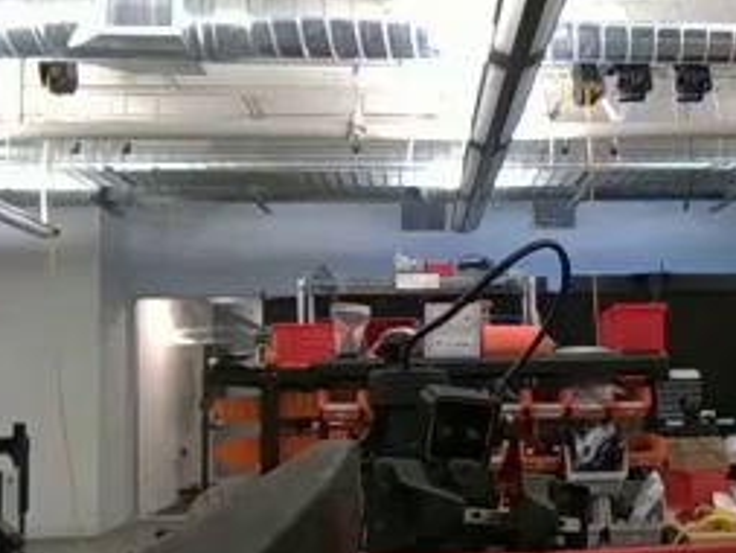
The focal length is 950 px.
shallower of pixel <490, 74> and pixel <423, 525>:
pixel <423, 525>
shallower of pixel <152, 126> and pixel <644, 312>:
pixel <644, 312>
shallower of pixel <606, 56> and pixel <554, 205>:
pixel <606, 56>
